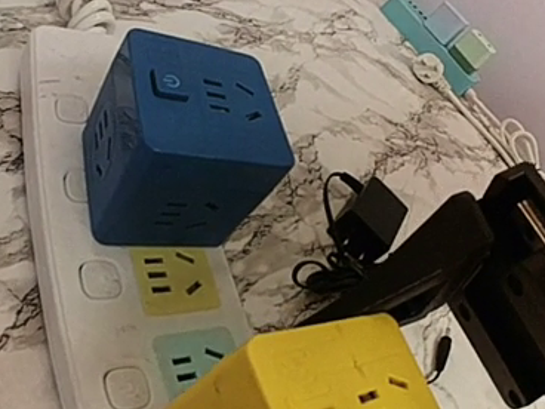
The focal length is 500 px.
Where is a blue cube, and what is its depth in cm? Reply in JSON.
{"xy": [185, 137], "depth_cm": 15.4}
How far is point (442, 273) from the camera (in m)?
0.149
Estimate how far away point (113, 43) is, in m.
0.240
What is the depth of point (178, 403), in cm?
13.5
